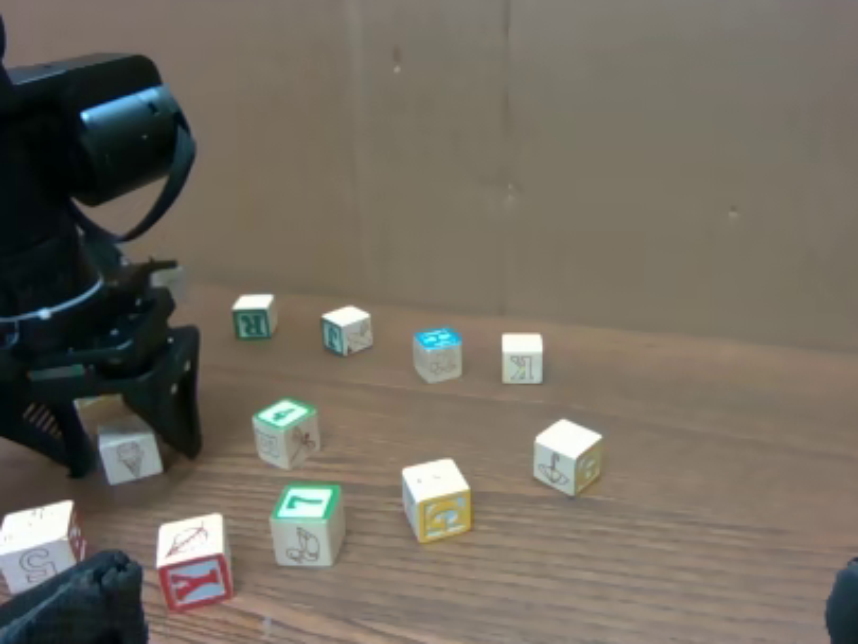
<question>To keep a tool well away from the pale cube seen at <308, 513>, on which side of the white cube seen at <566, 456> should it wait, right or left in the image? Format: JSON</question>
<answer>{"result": "right"}</answer>
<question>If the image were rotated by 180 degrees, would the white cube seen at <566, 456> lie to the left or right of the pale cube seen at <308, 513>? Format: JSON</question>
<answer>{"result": "left"}</answer>
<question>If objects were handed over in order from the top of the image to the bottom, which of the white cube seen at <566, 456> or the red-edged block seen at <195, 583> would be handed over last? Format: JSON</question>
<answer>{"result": "the red-edged block"}</answer>
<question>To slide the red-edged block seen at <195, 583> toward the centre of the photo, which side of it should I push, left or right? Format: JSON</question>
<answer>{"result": "left"}</answer>
